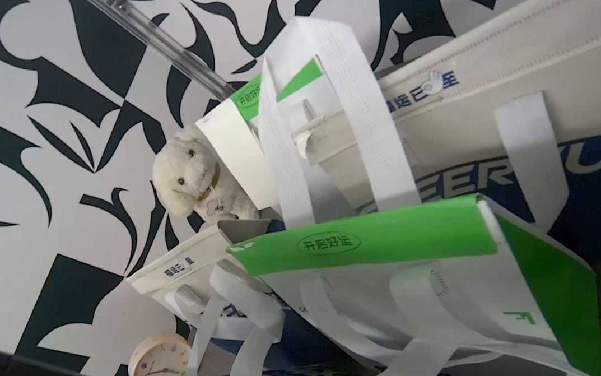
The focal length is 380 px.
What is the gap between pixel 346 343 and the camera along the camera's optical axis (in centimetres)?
27.1

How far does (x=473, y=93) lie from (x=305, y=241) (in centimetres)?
13.1

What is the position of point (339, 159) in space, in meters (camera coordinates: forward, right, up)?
(0.297, 0.029, 0.019)

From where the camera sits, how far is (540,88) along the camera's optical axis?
0.703 feet

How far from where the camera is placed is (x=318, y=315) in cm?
27.0

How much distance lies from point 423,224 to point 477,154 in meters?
0.101

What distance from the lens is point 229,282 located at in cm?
38.1

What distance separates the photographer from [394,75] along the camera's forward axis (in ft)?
0.792

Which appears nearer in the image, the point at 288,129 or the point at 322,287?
the point at 322,287

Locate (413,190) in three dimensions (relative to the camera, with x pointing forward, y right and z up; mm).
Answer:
(220, 65, -3)

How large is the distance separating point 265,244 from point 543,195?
0.614 feet

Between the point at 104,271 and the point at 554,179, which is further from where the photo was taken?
the point at 104,271

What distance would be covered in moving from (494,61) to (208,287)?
33.3 cm

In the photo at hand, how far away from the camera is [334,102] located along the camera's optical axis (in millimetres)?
304

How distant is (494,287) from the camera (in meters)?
0.191

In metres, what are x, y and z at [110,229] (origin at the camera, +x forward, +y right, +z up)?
(0.780, -0.398, -0.084)

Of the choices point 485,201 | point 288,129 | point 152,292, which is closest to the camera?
point 485,201

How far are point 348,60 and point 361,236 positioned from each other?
10.3 cm

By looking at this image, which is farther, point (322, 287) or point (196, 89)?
point (196, 89)

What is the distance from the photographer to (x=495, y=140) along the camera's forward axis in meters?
0.246

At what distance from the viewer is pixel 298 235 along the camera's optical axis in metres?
0.246

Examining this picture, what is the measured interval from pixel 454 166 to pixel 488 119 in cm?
4.4

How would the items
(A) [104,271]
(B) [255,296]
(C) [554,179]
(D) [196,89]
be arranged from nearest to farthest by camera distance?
(C) [554,179]
(B) [255,296]
(A) [104,271]
(D) [196,89]
